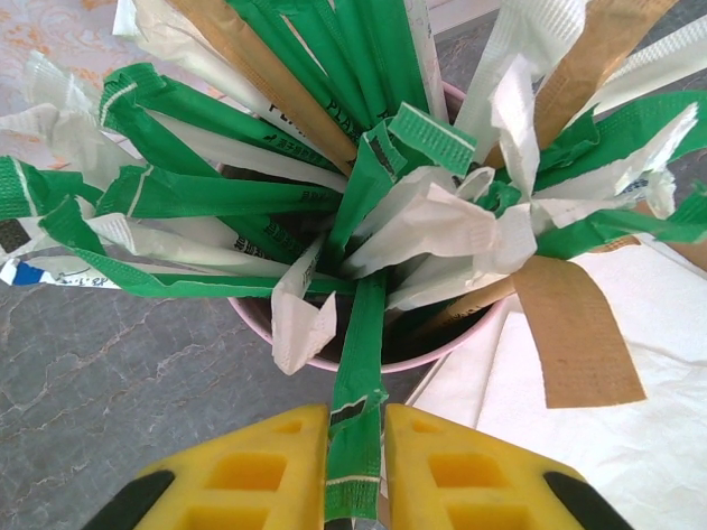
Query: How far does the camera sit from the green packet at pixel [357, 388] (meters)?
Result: Approximately 0.090 m
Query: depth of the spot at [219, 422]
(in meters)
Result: Approximately 0.301 m
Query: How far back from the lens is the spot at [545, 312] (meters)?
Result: Approximately 0.082 m
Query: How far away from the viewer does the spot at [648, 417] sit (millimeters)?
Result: Approximately 235 mm
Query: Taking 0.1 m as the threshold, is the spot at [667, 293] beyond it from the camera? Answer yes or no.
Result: Yes
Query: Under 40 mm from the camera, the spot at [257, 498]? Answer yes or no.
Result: No
